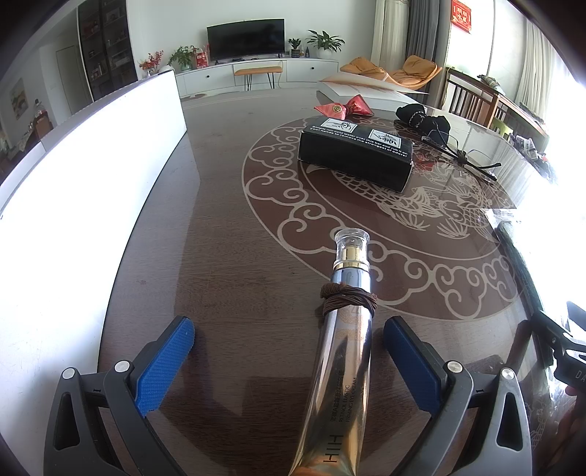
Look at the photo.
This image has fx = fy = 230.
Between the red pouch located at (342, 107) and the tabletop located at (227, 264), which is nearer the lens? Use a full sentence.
The tabletop located at (227, 264) and the red pouch located at (342, 107) differ in depth, and the closer of them is the tabletop.
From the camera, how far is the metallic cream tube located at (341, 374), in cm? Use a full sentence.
Seen from the camera, the metallic cream tube located at (341, 374) lies at a depth of 8.5 centimeters.
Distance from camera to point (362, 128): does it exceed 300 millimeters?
no
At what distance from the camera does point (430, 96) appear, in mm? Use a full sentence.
Point (430, 96) sits 1653 millimeters from the camera.
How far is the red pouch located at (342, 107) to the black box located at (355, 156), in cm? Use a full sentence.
The red pouch located at (342, 107) and the black box located at (355, 156) are 15.1 centimeters apart.
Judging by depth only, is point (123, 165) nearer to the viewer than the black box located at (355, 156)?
yes
